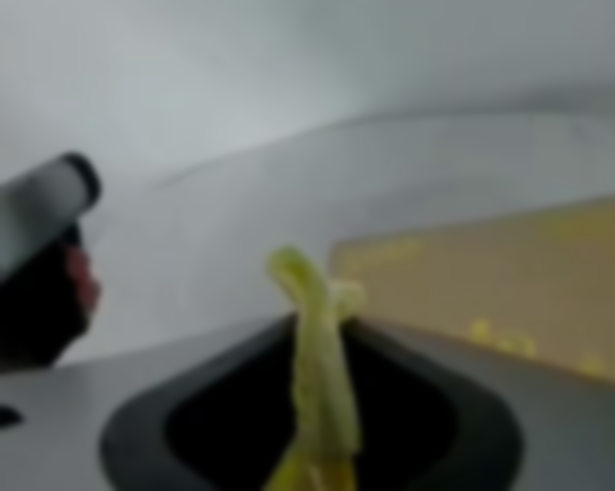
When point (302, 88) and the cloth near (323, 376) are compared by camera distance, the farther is point (302, 88).
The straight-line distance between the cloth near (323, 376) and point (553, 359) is 3 in.
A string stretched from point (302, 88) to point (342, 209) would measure 5 in.
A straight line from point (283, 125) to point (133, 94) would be 9 in long.
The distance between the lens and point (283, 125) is 14 in.
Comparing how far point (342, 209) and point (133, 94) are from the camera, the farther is point (133, 94).
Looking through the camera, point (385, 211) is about 9 in away.
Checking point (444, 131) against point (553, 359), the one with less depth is point (553, 359).
